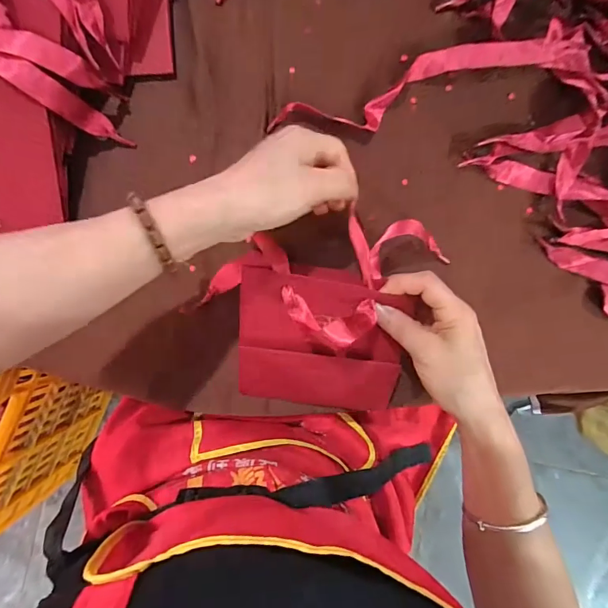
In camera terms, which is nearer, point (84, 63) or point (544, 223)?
point (84, 63)

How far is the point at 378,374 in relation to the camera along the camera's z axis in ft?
1.112

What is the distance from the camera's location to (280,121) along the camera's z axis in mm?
343

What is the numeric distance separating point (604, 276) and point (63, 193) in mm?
474

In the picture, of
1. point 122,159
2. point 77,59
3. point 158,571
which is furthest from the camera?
point 122,159

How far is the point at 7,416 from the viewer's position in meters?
0.515

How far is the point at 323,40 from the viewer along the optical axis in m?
0.361

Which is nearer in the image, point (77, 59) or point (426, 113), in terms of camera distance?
point (77, 59)

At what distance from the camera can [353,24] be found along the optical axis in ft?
1.190

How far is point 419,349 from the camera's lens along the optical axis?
284 millimetres

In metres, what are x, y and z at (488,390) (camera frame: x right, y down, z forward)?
(0.130, 0.061, 0.278)

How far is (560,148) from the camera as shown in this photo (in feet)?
1.158

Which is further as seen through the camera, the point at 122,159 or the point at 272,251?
the point at 122,159

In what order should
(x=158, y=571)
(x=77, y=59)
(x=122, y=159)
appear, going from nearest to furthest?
(x=158, y=571)
(x=77, y=59)
(x=122, y=159)

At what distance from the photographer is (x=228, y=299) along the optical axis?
1.116 ft

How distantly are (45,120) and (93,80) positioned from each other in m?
0.048

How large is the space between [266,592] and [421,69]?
391 millimetres

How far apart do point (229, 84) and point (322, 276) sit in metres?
0.195

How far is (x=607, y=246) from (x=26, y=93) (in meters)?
0.494

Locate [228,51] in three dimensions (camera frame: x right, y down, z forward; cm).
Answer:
(-6.8, -22.6, 35.4)

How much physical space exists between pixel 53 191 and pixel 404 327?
29.8 centimetres

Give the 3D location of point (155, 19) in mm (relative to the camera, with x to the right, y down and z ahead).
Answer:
(-127, -244, 339)

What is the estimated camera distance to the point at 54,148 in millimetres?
310
